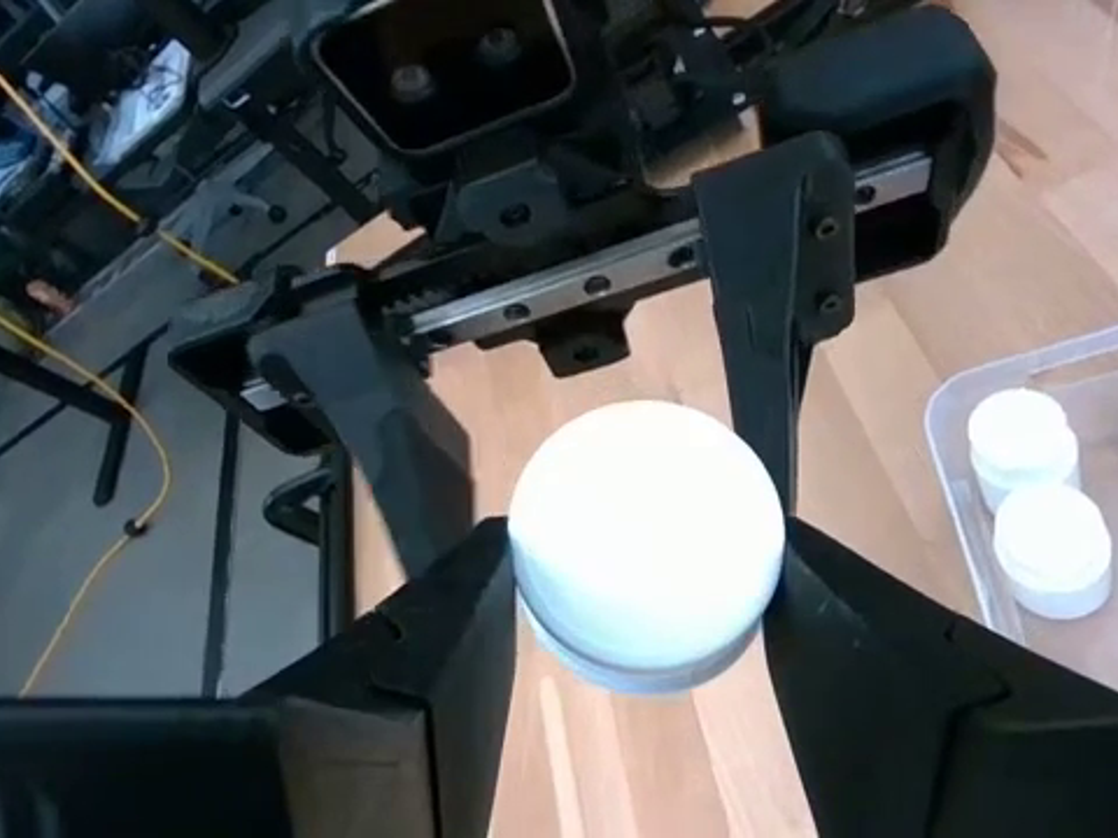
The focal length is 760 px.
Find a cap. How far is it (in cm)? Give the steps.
Location: (646, 524)
Edges: (647, 401), (647, 692)
Size in the image = 692 - 401 = 291 px
Real size ≈ 3.4 cm
Depth = focal length · real size / size in the image = 760 · 3.4 / 291 = 8.9 cm
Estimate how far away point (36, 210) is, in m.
1.90
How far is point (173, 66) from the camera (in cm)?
183.6
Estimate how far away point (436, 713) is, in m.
0.07
